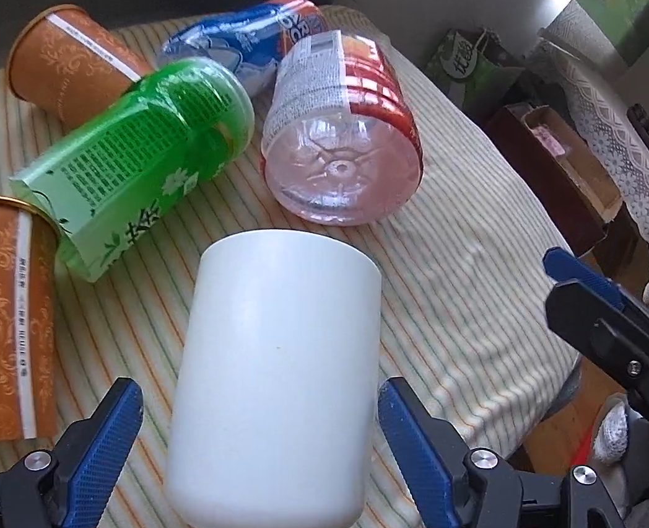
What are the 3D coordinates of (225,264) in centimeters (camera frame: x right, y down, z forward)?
(-3.3, 0.0, 12.3)

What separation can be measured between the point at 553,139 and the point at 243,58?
0.744 m

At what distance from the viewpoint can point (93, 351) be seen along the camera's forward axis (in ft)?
0.476

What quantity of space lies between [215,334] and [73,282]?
99 millimetres

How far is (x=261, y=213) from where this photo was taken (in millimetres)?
214

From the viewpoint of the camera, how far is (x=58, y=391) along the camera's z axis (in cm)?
13.0

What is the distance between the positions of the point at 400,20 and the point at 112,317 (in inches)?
24.09

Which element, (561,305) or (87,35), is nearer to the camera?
(561,305)

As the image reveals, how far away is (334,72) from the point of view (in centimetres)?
17.5

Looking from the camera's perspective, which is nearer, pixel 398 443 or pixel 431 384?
pixel 398 443

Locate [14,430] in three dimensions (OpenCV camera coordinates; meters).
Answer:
(-0.096, 0.053, 0.082)

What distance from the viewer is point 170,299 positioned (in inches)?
6.75

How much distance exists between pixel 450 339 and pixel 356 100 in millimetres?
148

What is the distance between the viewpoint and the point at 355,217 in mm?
214

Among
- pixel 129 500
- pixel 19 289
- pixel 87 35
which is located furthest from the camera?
pixel 87 35

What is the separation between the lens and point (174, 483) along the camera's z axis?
0.304ft

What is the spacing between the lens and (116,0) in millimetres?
259

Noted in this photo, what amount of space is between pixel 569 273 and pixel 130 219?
0.234 metres

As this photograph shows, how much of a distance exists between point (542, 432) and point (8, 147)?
0.777 m

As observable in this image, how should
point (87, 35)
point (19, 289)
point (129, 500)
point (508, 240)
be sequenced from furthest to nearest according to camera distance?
1. point (508, 240)
2. point (87, 35)
3. point (129, 500)
4. point (19, 289)

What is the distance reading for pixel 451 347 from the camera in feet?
0.724

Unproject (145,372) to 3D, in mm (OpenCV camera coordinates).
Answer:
(-78, 48, 150)
